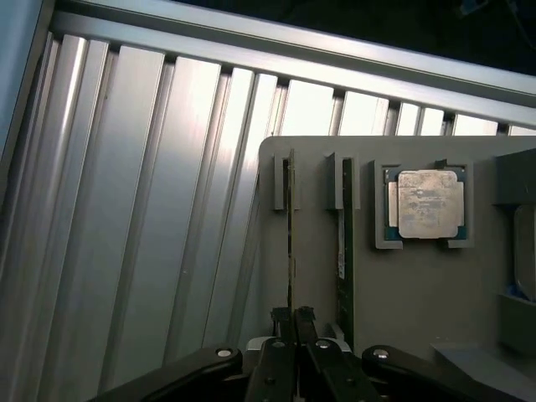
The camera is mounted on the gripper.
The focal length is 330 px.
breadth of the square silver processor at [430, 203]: 43 mm
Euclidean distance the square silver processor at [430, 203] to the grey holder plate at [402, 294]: 64 mm
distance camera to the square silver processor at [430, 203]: 208 mm
